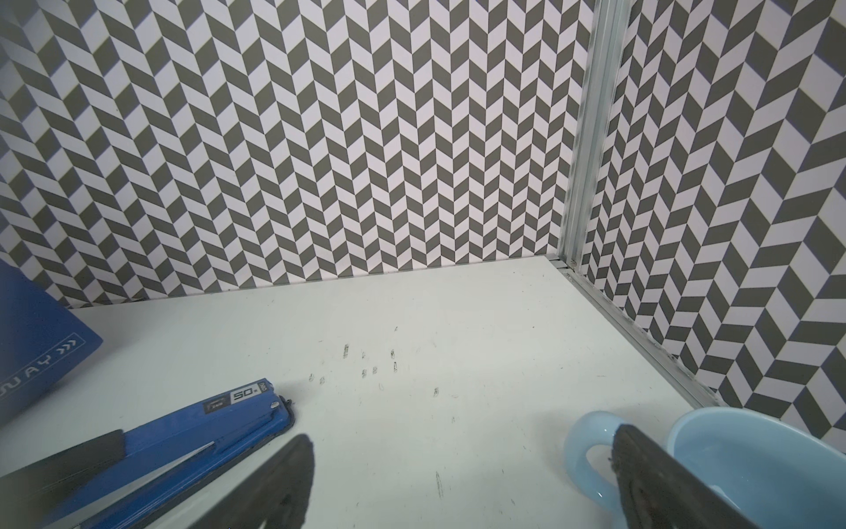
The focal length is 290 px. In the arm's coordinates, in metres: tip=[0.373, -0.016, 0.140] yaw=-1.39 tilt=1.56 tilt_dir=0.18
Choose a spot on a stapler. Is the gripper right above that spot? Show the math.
Stapler: pixel (110, 483)
Spot straight below the gripper: below the image
Offset right in the image ≈ -0.207 m
Offset up in the image ≈ 0.043 m
Image right, in the arm's axes = (cos(yaw), sin(yaw)) = (cos(-1.39), sin(-1.39)) = (0.180, -0.984)
Image up, in the arm's axes = (-sin(yaw), cos(yaw)) = (0.984, 0.180)
Move = offset right · image right + offset up · image up = -0.207 · (0.180, -0.984) + 0.043 · (0.984, 0.180) = (0.005, 0.211) m
Target = tip + move = (0.373, -0.016) + (0.005, 0.211) = (0.378, 0.195) m
Distance to move = √(0.005² + 0.211²) = 0.211 m
Lined up (within 0.02 m)? 0.211 ≥ 0.02, so no
